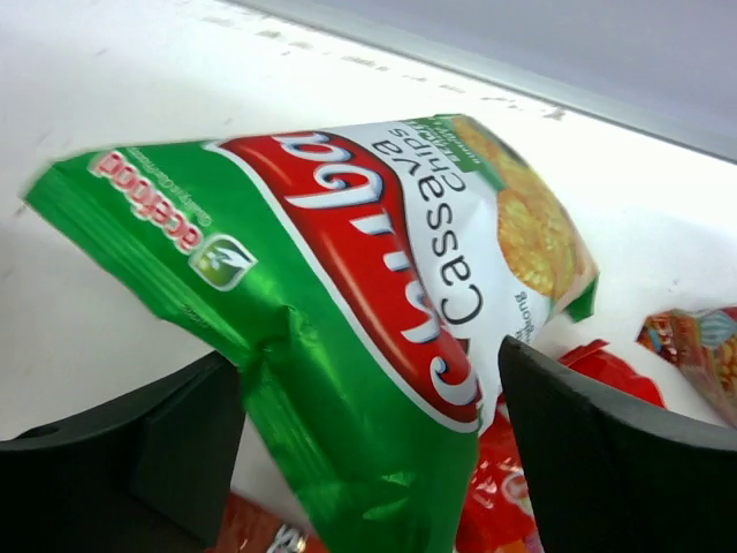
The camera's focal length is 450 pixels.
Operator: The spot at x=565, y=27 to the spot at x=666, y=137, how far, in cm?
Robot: approx. 12.4 centimeters
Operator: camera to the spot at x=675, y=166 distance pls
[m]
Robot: approx. 0.362 meters
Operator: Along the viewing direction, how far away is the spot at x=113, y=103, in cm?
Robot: approx. 31.8 centimeters
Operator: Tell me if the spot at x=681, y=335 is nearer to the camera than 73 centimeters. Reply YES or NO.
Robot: YES
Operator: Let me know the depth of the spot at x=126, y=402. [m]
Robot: approx. 0.092 meters
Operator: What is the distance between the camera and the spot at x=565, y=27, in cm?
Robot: approx. 33.9 centimeters
